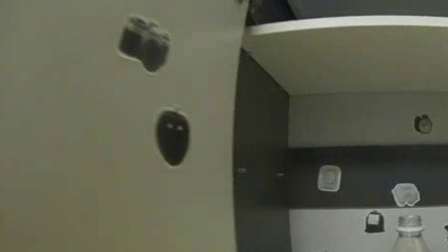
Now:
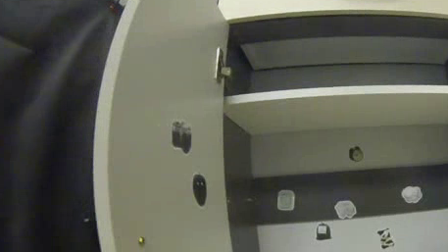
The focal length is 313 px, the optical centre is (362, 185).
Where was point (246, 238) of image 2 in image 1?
[272, 224]
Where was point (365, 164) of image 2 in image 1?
[433, 138]
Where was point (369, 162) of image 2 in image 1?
[438, 135]
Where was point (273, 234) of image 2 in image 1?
[310, 221]
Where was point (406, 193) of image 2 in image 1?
out of view
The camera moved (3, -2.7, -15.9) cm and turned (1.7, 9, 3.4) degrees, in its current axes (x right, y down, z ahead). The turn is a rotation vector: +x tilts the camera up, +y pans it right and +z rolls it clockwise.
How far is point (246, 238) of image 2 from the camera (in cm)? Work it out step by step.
In image 1: (272, 224)
Lens distortion: too large to triangulate
Estimated depth ≈ 55.1 cm
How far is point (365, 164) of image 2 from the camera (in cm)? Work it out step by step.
In image 1: (433, 138)
Lens distortion: too large to triangulate
Estimated depth ≈ 69.4 cm
